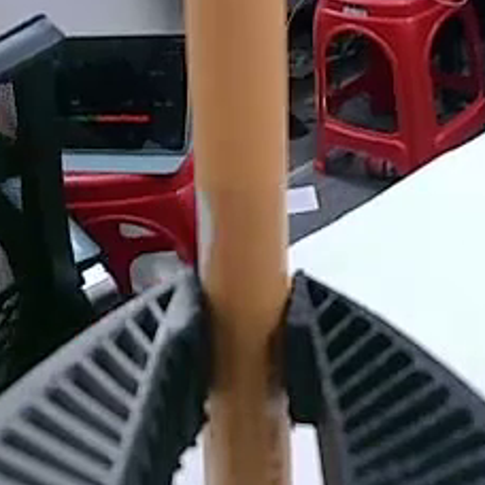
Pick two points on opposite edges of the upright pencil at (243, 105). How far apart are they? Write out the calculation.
Physical size ≈ 1.2 cm
Edges: (191, 107), (287, 104)
Size in pixels = sqrt((287 - 191)^2 + (107 - 104)^2) = 96 px
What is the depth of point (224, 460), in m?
0.13
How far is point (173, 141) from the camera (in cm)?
167.3
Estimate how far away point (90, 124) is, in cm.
175.3
